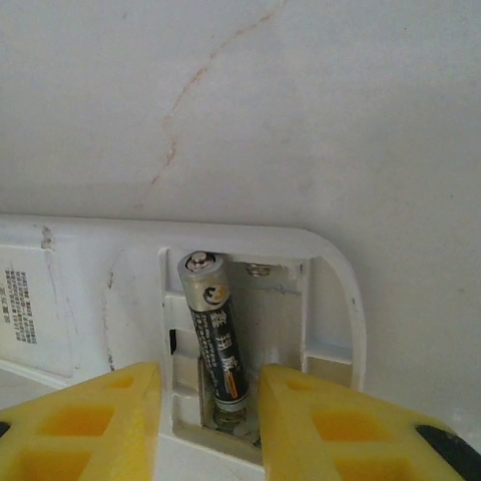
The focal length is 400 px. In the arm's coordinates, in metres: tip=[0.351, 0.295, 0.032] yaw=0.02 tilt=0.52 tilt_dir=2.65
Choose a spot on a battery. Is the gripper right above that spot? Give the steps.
Battery: at (202, 276)
Where the gripper would land: (210, 381)
Gap right in the image: about 0.002 m
Gap up in the image: about 0.028 m
Image right, in the arm's axes = (cos(yaw), sin(yaw)) = (cos(0.02), sin(0.02)) = (1.000, 0.020)
Image up, in the arm's axes = (-sin(yaw), cos(yaw)) = (-0.020, 1.000)
Move = gap right * image right + gap up * image up = 0.002 * (1.000, 0.020) + 0.028 * (-0.020, 1.000) = (0.001, 0.028) m
New position = tip + move = (0.351, 0.295) + (0.001, 0.028) = (0.352, 0.323) m
Distance to move = sqrt(0.001^2 + 0.028^2) = 0.028 m
Lined up (within 0.02 m)? 0.028 >= 0.02, so no
